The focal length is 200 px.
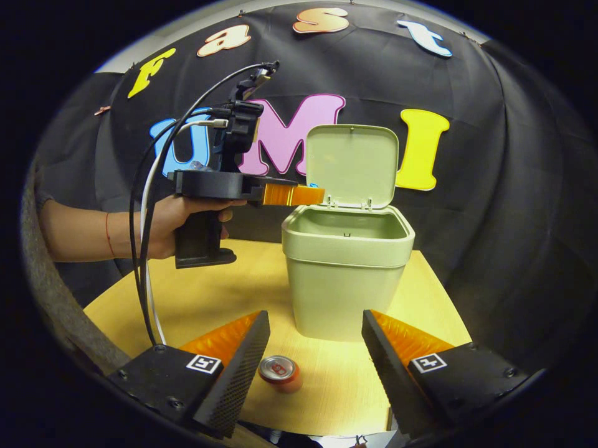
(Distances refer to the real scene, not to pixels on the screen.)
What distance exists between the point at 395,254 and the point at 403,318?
11.37 inches

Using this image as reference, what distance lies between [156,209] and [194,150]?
1.934ft

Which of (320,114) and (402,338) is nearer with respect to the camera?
(402,338)

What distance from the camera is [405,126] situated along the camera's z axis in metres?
0.46

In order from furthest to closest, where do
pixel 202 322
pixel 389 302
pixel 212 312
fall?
pixel 212 312 → pixel 202 322 → pixel 389 302

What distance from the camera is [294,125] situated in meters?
0.53

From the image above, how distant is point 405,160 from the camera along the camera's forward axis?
51.2cm

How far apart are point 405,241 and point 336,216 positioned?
235 millimetres

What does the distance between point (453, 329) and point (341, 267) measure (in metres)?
0.38

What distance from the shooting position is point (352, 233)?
18.55 inches

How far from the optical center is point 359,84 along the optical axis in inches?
16.50

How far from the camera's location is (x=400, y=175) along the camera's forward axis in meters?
0.54

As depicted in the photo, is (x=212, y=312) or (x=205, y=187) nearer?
(x=205, y=187)

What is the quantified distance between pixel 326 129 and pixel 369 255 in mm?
295

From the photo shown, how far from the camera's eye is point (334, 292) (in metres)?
0.29

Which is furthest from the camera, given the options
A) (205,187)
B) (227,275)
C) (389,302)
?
(227,275)

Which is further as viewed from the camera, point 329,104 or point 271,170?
point 271,170

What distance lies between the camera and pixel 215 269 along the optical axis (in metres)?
0.65

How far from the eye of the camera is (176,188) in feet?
0.50

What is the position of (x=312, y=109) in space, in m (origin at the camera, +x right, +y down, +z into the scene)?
(0.031, -0.380, 0.494)

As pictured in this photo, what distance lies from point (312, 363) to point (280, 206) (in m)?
0.57

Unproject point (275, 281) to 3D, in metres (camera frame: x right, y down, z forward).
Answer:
(-0.073, 0.197, 0.582)

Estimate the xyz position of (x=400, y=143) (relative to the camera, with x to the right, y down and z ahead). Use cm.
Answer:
(29.4, -27.6, 48.9)
